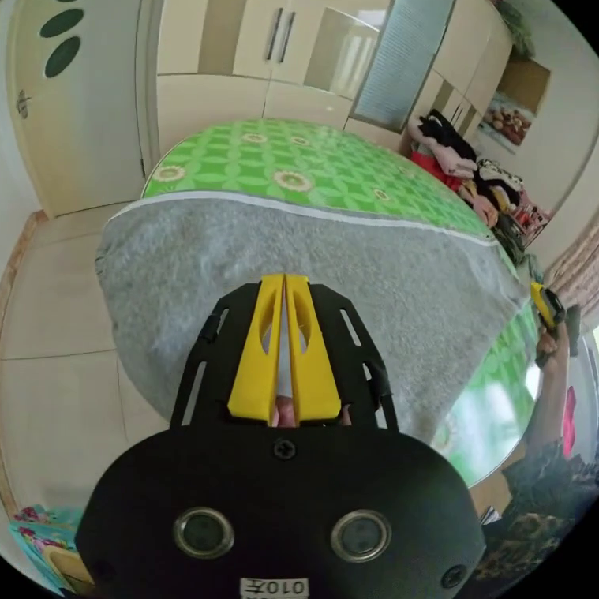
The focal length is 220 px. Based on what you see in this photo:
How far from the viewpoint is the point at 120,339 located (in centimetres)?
19.1

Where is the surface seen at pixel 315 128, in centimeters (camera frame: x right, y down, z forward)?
(8.6, -72.0, 76.9)

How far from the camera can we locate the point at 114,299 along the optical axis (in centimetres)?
20.3

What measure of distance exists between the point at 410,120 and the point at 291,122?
3.538ft

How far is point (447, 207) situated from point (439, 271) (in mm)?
484

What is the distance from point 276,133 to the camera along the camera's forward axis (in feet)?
1.973

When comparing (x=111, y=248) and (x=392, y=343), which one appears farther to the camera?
(x=392, y=343)

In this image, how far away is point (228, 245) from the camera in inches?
11.22

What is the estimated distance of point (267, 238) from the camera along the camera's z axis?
314 mm

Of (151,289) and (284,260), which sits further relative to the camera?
(284,260)

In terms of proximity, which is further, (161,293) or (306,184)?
(306,184)

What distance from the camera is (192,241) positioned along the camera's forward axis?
0.261 meters

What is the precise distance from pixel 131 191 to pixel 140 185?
99 mm

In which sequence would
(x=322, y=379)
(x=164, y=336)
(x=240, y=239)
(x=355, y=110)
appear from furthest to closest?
(x=355, y=110)
(x=240, y=239)
(x=164, y=336)
(x=322, y=379)

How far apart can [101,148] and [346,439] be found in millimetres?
1962

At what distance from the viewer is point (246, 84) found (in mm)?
692

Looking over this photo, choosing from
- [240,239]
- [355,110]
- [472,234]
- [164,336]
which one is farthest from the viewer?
[355,110]

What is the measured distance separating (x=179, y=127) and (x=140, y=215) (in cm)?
88.7

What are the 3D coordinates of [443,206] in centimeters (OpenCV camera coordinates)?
(55.8, -33.5, 70.0)

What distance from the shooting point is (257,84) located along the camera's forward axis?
2.325ft

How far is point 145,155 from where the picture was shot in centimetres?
113.2

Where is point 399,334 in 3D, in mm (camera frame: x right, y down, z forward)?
(148, 52, 310)

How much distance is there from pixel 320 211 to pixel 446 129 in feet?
4.936
